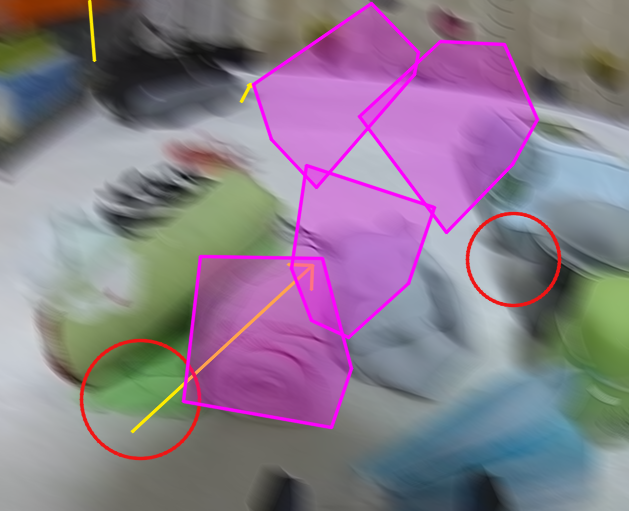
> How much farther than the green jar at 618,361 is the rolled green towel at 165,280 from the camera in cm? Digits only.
3.9
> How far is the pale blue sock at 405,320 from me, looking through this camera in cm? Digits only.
19.5
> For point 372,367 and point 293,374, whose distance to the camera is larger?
point 372,367
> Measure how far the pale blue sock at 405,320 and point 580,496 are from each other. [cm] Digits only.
9.8
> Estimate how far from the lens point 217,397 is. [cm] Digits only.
18.3
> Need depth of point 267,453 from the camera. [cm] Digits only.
17.6
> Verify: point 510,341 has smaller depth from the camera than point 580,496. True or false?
false
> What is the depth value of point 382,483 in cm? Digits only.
13.7
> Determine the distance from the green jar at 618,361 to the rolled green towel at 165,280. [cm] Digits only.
17.0
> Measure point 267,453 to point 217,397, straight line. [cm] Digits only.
2.9
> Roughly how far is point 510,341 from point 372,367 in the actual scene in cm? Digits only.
7.7
